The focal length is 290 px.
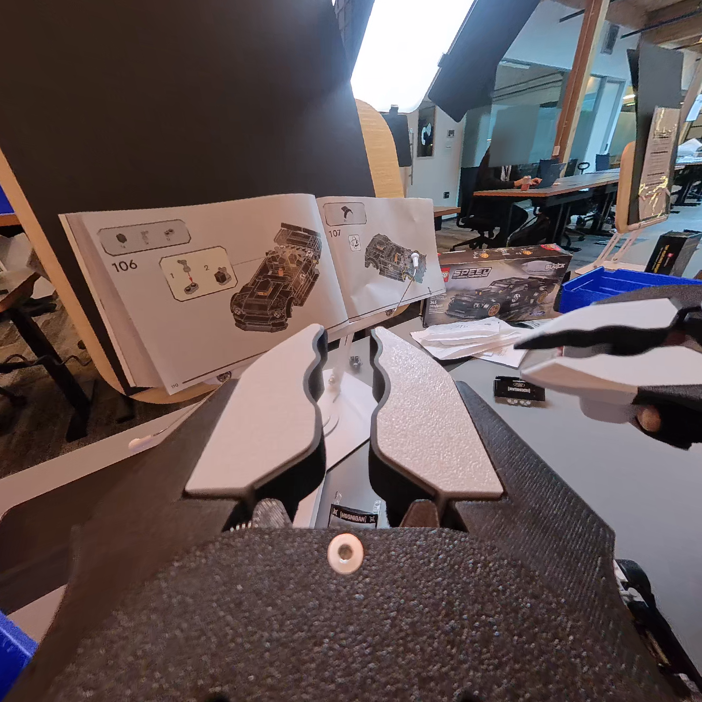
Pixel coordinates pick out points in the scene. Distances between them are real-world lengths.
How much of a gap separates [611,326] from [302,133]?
0.984 feet

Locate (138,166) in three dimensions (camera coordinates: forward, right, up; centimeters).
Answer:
(21.3, -15.4, 13.3)

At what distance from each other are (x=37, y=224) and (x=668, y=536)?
54.8 centimetres

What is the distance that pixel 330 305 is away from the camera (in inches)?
11.30

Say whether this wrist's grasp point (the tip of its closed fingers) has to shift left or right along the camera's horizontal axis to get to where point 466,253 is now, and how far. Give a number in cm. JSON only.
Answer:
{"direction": "right", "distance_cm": 22.6}

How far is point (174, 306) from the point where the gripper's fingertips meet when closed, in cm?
15.6

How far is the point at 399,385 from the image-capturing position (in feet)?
0.302

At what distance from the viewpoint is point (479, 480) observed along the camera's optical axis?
6.5 centimetres

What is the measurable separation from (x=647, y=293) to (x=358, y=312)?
0.742ft

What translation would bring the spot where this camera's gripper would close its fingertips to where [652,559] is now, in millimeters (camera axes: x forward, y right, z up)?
(105, 256, -186)

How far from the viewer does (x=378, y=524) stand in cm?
28.9

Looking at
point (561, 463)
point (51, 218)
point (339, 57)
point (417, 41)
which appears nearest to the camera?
point (51, 218)

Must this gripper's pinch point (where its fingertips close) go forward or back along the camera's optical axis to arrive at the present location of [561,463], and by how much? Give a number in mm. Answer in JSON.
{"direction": "forward", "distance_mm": 190}

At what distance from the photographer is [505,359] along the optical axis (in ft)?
1.661

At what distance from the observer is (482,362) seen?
20.37 inches

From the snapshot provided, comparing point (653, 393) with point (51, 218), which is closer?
point (653, 393)

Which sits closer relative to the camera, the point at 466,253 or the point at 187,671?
the point at 187,671

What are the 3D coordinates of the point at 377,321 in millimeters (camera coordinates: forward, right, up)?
(335, 30, 33)

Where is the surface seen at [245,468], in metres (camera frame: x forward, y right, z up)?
(0.066, -0.024, -0.027)

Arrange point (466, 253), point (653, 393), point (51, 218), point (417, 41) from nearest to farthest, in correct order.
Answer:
1. point (653, 393)
2. point (51, 218)
3. point (417, 41)
4. point (466, 253)

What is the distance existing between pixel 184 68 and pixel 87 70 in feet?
0.207

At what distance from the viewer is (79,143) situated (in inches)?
7.71

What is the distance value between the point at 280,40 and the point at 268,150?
99mm

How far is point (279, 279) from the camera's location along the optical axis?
26.0 cm

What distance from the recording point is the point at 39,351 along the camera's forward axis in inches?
55.59

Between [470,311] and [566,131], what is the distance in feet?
18.138

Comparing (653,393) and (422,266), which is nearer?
(653,393)
